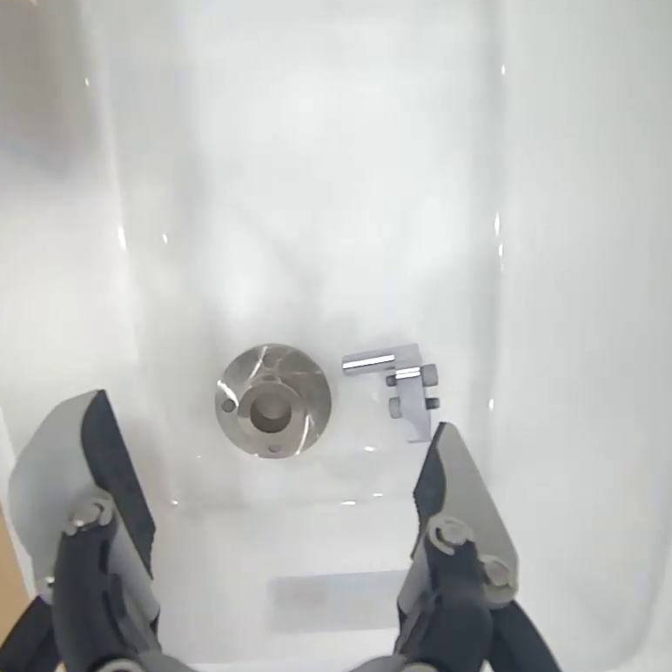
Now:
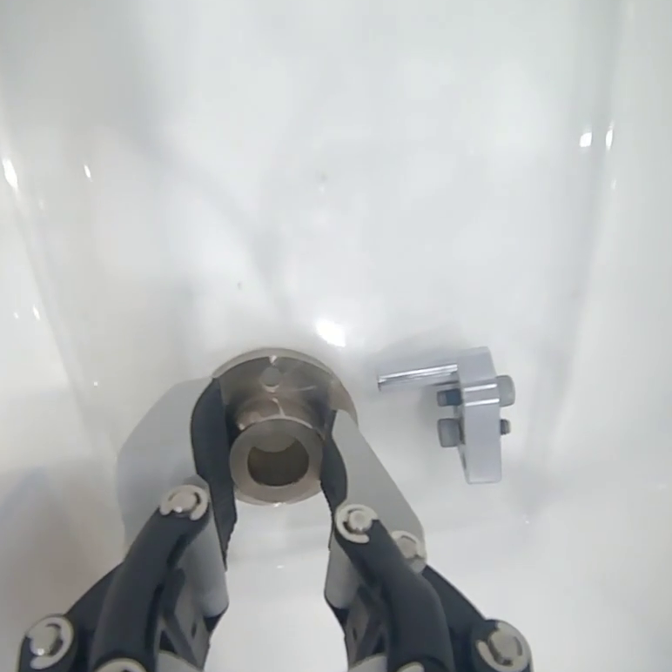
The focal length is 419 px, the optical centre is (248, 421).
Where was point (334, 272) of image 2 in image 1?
[312, 290]
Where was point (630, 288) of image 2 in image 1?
[536, 305]
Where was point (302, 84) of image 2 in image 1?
[291, 177]
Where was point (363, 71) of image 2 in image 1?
[328, 169]
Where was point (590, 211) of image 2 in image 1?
[494, 251]
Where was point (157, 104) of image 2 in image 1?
[206, 190]
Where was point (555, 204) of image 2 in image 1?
[466, 247]
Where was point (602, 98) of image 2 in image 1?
[496, 175]
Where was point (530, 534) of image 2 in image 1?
hidden
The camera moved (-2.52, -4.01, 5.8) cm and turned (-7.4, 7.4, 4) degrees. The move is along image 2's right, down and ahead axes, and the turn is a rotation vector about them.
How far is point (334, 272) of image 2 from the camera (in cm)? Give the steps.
Match in image 1: (312, 290)
Lens distortion: small
Without the rotation = (312, 290) rotated by (7.4, -7.4, -4) degrees = (248, 227)
Parallax in x = 248 − 334 = -86 px
Pixels from centre = 248 − 248 = 0 px
Depth = (focal length × move right − pixels from centre × move ahead) / parallax = (419 × (-2.52) − 0 × 5.8) / (-86) = (-1055.88 − 0) / (-86) = -1055.88 / (-86) = 12.3 cm
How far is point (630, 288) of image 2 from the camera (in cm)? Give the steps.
Match in image 1: (536, 305)
Lens distortion: too large to triangulate
Depth ≈ 12.8 cm
